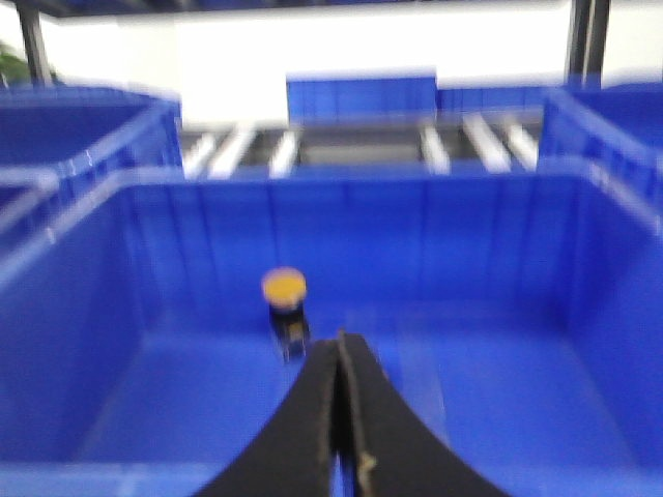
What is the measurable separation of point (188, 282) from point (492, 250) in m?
0.301

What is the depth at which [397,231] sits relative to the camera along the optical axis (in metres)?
0.474

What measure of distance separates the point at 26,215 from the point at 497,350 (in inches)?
16.72

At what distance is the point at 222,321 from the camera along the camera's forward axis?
523 millimetres

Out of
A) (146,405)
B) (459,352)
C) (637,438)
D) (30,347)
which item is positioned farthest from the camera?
(459,352)

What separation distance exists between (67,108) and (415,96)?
3.306ft

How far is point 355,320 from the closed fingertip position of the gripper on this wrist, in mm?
402

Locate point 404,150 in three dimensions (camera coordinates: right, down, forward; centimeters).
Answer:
(17.2, -19.4, 114.5)

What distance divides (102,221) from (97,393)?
142mm

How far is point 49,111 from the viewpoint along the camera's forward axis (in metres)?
0.784

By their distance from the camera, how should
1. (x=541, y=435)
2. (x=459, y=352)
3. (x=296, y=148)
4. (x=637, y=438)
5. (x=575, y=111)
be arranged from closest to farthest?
1. (x=637, y=438)
2. (x=541, y=435)
3. (x=459, y=352)
4. (x=575, y=111)
5. (x=296, y=148)

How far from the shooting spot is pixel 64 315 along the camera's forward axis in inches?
14.74

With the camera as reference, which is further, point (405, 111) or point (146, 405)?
point (405, 111)

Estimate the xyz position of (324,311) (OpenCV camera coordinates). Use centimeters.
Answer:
(-0.3, 7.7, 52.5)

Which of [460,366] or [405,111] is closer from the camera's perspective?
[460,366]

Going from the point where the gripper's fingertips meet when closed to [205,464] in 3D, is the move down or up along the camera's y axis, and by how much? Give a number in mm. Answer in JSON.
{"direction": "down", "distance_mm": 138}

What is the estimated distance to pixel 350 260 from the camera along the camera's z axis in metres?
0.492

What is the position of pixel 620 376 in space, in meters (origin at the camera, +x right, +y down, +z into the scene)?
(0.217, 0.104, 0.383)

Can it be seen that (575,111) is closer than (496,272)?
No

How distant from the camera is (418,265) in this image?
0.492 m

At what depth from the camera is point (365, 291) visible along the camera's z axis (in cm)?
51.1

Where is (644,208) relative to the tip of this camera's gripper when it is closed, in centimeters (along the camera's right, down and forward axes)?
(22.1, -5.2, 24.7)

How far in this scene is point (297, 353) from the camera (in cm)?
47.3

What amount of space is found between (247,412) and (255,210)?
176 mm

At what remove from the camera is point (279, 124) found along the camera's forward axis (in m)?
1.167

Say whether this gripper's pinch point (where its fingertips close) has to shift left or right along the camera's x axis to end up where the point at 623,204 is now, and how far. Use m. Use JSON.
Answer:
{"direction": "right", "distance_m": 0.213}

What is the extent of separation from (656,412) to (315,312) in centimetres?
29.8
